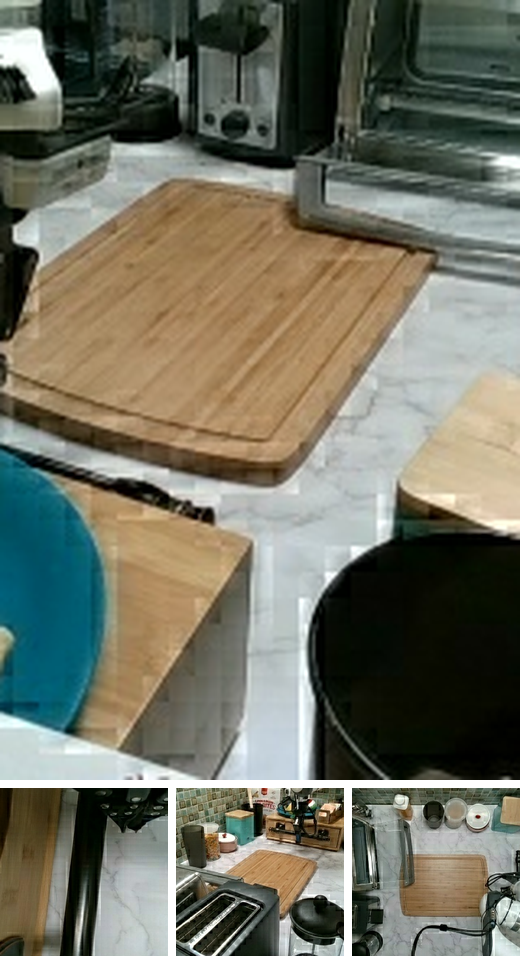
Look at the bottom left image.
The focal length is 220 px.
Estimate depth: the spot at (x=135, y=942). (Unit: centimeters) Roughly is fine. Spell it out.

twenty-three centimetres

How far away from the viewer does the spot at (x=138, y=903) sit? (Unit: centimeters) Roughly is fine. Spell it out.

twenty-three centimetres

Estimate how far from the lens the spot at (x=64, y=842) is. (Unit: centimeters) Roughly is fine. Spell it out.

twenty-four centimetres

What is the distance between the camera and the marble counter at (x=162, y=895)? (Unit: centimeters) Roughly is fine. Spell it out.

twenty-three centimetres

The spot at (x=146, y=872) is how far from the camera? (Unit: centimeters) Roughly is fine. Spell it out.

twenty-three centimetres

How far is the spot at (x=132, y=928) from me, looking through this camera? (Unit: centimeters) Roughly is fine. Spell it out.

twenty-three centimetres

What's the range from the camera to the spot at (x=64, y=863)? (Unit: centimeters) Roughly is fine. Spell it out.

twenty-four centimetres

